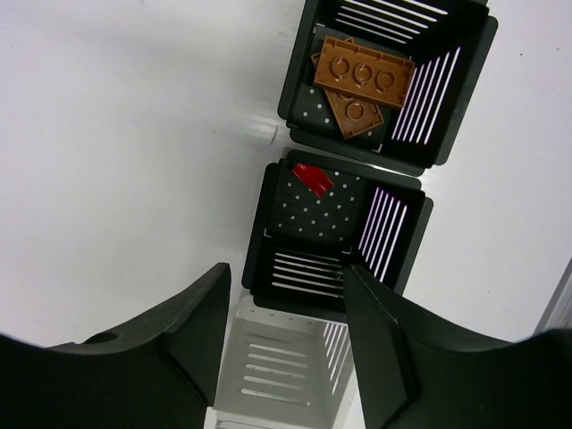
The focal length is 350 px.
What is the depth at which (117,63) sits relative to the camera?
255mm

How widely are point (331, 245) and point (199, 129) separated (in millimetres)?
138

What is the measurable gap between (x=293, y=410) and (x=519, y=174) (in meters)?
0.247

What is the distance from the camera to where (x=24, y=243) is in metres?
0.290

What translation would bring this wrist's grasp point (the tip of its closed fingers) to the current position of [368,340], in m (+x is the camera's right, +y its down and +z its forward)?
(0.025, 0.014, -0.045)

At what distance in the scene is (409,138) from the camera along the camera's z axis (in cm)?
21.3

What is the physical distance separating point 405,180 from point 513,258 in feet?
0.623

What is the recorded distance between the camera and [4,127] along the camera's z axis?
0.873 feet

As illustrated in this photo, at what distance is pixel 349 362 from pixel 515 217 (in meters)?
0.189

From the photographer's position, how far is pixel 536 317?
0.313 meters

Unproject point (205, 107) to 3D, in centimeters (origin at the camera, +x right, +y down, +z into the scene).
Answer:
(-6.6, -8.4, 26.4)

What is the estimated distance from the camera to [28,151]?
27.1 cm

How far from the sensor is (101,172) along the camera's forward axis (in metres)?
0.276

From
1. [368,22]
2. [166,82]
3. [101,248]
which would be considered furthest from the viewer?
[101,248]

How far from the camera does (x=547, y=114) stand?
267 millimetres

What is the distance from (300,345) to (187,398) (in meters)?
0.218

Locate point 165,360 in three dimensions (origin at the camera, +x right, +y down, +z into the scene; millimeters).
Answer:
(-26, 29, 73)

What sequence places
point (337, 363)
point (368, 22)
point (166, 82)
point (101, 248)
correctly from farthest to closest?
1. point (101, 248)
2. point (166, 82)
3. point (337, 363)
4. point (368, 22)

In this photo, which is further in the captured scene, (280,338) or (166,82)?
(280,338)

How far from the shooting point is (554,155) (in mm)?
275

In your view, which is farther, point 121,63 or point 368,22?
point 121,63

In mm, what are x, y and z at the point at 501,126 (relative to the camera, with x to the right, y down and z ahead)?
(162, -71, 269)

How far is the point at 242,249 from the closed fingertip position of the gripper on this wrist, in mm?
150

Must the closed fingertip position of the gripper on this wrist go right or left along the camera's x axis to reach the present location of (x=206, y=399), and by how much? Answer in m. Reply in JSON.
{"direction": "left", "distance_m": 0.023}

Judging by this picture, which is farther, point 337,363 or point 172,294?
point 172,294

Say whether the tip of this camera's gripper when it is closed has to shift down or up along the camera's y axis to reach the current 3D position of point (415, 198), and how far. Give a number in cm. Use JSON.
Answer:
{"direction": "up", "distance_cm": 3.2}

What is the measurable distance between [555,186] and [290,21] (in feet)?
0.804
